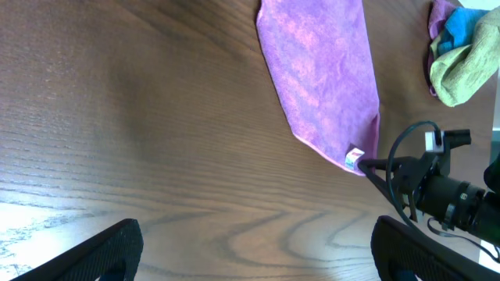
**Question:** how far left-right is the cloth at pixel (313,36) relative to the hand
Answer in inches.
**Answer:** 3.4 inches right

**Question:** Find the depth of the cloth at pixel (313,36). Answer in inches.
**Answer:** 14.0 inches

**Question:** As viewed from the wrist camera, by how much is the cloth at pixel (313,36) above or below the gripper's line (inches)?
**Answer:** 1.9 inches up

